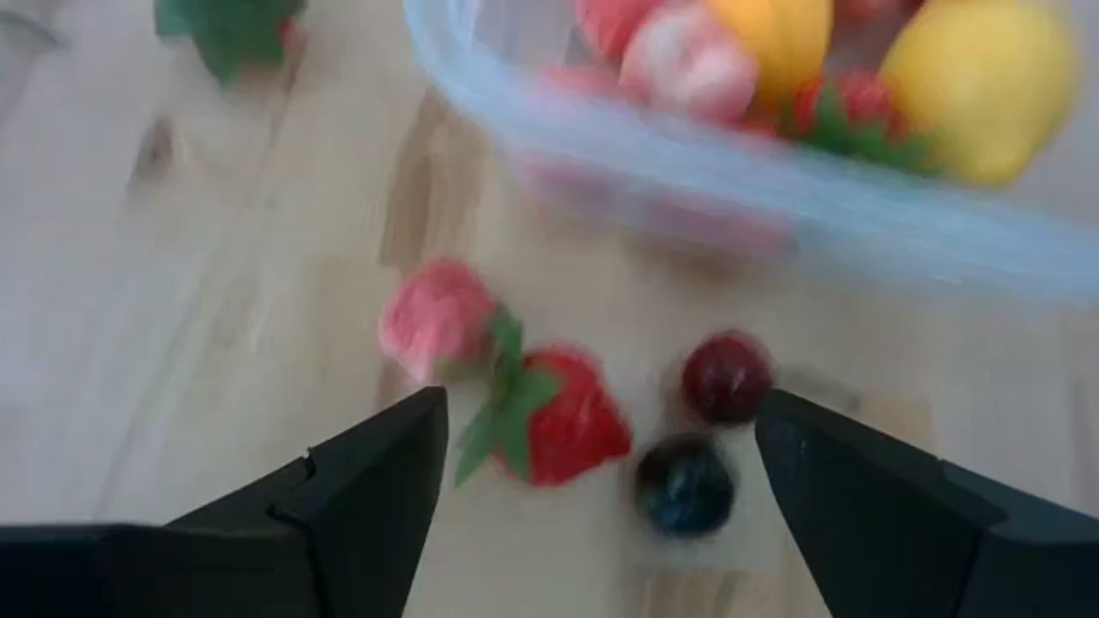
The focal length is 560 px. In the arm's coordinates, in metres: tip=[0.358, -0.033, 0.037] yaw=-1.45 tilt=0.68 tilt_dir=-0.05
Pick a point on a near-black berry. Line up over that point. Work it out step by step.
Near-black berry: at (686, 486)
Spot straight below the gripper: (592, 421)
Gap right in the image ≈ 0.021 m
Gap up in the image ≈ -0.014 m
Image right, in the arm's axes = (cos(yaw), sin(yaw)) = (cos(-1.45), sin(-1.45)) = (0.121, -0.993)
Image up, in the arm's axes = (-sin(yaw), cos(yaw)) = (0.993, 0.121)
Move = gap right × image right + gap up × image up = 0.021 × (0.121, -0.993) + (-0.014) × (0.993, 0.121) = (-0.011, -0.023) m
Goal = tip + move = (0.358, -0.033) + (-0.011, -0.023) = (0.347, -0.056) m
Distance to move = √((-0.011)² + (-0.023)²) = 0.025 m
Lined up before the move (within 0.02 m)? 0.025 ≥ 0.02, so no
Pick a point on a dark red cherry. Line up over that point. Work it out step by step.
Dark red cherry: at (725, 376)
Spot straight below the gripper: (592, 421)
Gap right in the image ≈ 0.033 m
Gap up in the image ≈ 0.011 m
Image right, in the arm's axes = (cos(yaw), sin(yaw)) = (cos(-1.45), sin(-1.45)) = (0.121, -0.993)
Image up, in the arm's axes = (-sin(yaw), cos(yaw)) = (0.993, 0.121)
Move = gap right × image right + gap up × image up = 0.033 × (0.121, -0.993) + 0.011 × (0.993, 0.121) = (0.015, -0.031) m
Goal = tip + move = (0.358, -0.033) + (0.015, -0.031) = (0.373, -0.064) m
Distance to move = √(0.015² + (-0.031)²) = 0.034 m
Lined up before the move (within 0.02 m)? 0.034 ≥ 0.02, so no
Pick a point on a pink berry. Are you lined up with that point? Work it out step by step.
Pink berry: at (442, 318)
Spot straight below the gripper: (592, 421)
Gap right in the image ≈ -0.034 m
Gap up in the image ≈ 0.022 m
Image right, in the arm's axes = (cos(yaw), sin(yaw)) = (cos(-1.45), sin(-1.45)) = (0.121, -0.993)
Image up, in the arm's axes = (-sin(yaw), cos(yaw)) = (0.993, 0.121)
Move = gap right × image right + gap up × image up = -0.034 × (0.121, -0.993) + 0.022 × (0.993, 0.121) = (0.018, 0.036) m
Goal = tip + move = (0.358, -0.033) + (0.018, 0.036) = (0.376, 0.003) m
Distance to move = √(0.018² + 0.036²) = 0.040 m
Lined up (within 0.02 m)? 0.040 ≥ 0.02, so no
